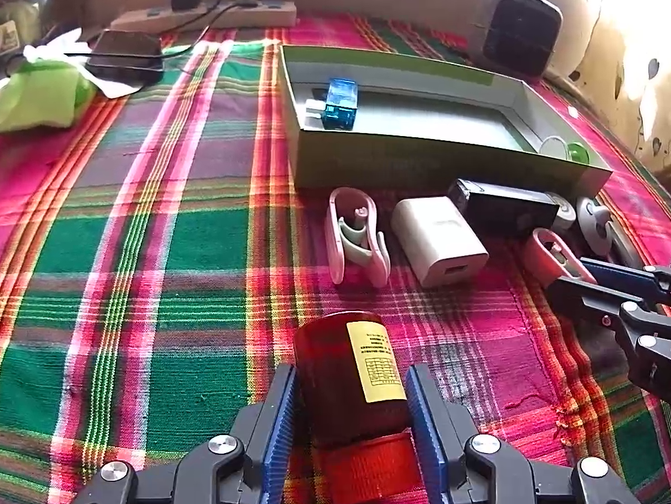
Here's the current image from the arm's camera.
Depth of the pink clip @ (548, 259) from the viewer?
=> 6.7 in
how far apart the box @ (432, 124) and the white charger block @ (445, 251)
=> 6.2 in
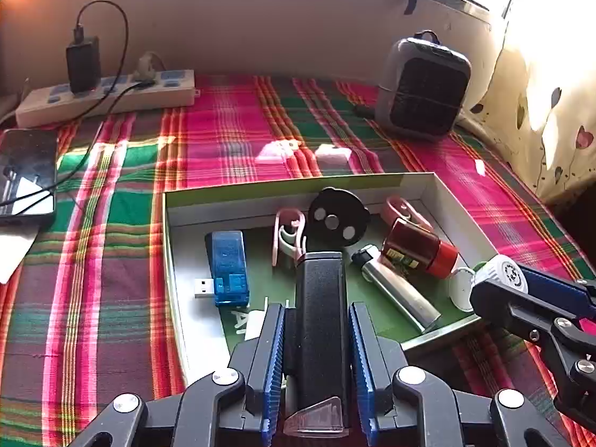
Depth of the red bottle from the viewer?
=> 9.3 in
